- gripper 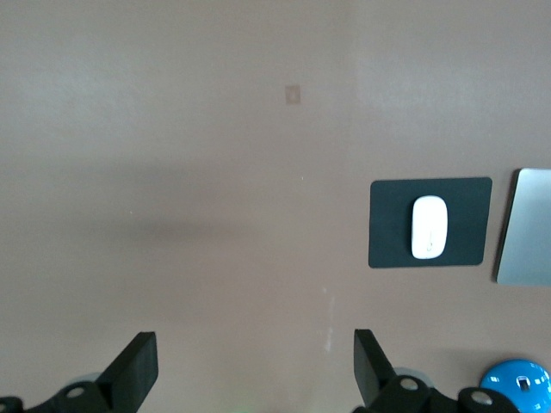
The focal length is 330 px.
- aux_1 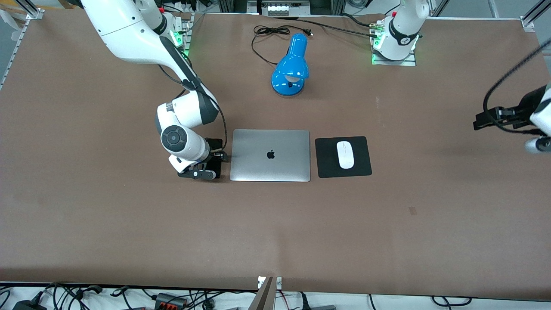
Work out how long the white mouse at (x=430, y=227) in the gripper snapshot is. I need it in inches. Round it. Approx. 4 in.
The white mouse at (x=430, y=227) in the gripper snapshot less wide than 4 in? Yes.
